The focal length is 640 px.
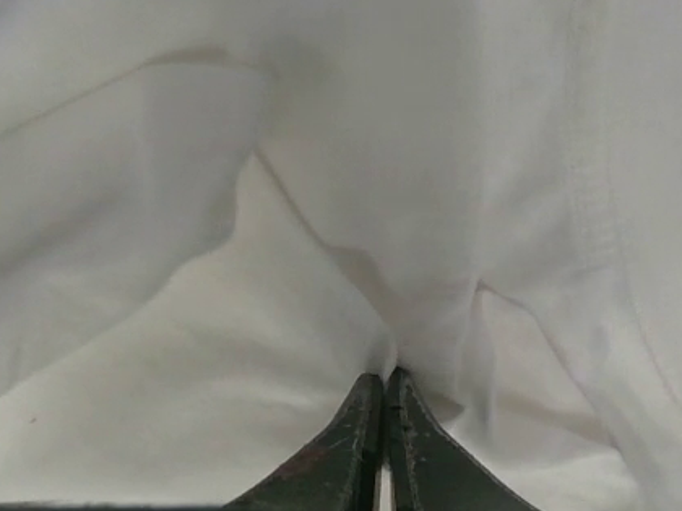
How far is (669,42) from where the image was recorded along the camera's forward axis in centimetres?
11.1

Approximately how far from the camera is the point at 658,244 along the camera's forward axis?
13.4 centimetres

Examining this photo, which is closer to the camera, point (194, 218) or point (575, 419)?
point (194, 218)

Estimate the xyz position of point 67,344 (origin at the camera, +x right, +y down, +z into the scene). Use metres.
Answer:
(-0.066, 0.022, 0.160)

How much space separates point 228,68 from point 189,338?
0.217 feet

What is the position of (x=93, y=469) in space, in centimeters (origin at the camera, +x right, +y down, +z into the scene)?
(-7.0, 6.1, 18.2)

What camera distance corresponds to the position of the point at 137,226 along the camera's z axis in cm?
13.9

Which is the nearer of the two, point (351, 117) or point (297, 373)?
point (351, 117)

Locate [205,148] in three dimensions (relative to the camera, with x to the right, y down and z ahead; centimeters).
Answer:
(-2.6, -2.1, 13.0)

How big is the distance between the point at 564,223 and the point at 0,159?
0.388 feet

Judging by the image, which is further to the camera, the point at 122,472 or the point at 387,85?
the point at 122,472

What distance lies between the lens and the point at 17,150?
13.7 centimetres

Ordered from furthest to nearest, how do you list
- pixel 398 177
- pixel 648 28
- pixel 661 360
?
1. pixel 661 360
2. pixel 398 177
3. pixel 648 28

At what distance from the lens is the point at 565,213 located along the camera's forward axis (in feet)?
0.43

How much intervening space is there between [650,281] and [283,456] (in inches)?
4.05

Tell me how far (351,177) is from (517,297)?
4.9cm

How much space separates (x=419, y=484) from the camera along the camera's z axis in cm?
8.0

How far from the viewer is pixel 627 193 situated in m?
0.13

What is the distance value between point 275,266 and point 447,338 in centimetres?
4.3

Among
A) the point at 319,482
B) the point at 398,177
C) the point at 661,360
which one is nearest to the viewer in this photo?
the point at 319,482

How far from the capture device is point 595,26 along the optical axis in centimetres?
11.1

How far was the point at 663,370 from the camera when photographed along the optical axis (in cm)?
15.3
